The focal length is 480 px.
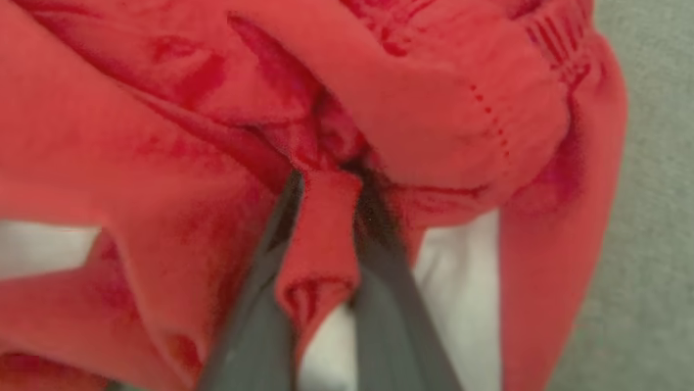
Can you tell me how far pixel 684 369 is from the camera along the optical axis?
0.092m

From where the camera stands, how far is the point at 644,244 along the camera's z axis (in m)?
0.101

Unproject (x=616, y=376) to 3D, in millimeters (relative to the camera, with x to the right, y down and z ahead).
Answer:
(50, 33, 90)

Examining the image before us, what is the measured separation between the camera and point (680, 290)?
0.320 feet

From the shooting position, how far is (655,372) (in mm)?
91

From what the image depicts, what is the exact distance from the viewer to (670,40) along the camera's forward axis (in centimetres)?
12.4

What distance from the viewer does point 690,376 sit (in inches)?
3.60

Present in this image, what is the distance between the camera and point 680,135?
0.112m

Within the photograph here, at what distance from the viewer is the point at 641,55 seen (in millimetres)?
121

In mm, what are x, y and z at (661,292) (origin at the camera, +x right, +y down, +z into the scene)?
(63, 19, 97)
